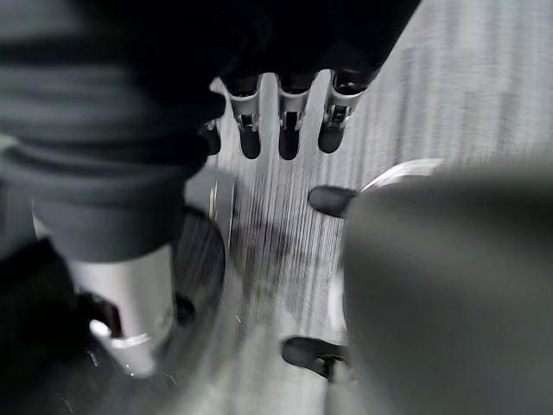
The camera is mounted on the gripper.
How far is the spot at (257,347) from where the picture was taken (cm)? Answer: Approx. 63.0 centimeters.
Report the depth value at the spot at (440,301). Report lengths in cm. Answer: Approx. 8.2 centimeters.
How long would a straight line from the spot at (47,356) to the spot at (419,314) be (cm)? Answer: Approx. 20.5 centimeters.
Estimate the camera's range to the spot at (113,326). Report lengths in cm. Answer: Approx. 10.9 centimeters.
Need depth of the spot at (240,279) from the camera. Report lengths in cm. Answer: Approx. 62.4 centimeters.
